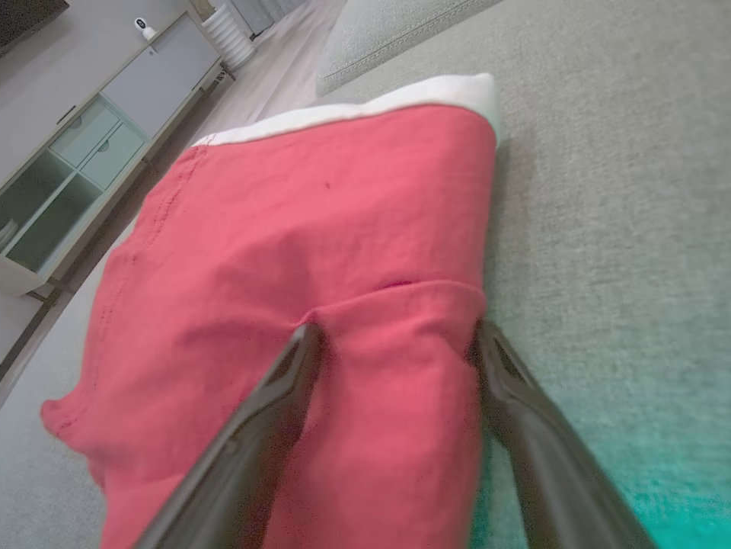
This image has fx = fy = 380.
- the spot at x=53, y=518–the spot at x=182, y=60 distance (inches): 116.1
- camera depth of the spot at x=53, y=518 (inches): 7.3
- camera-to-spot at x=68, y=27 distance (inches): 91.4
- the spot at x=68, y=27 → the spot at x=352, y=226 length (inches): 124.1
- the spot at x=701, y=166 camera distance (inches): 3.6
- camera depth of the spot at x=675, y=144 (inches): 3.9
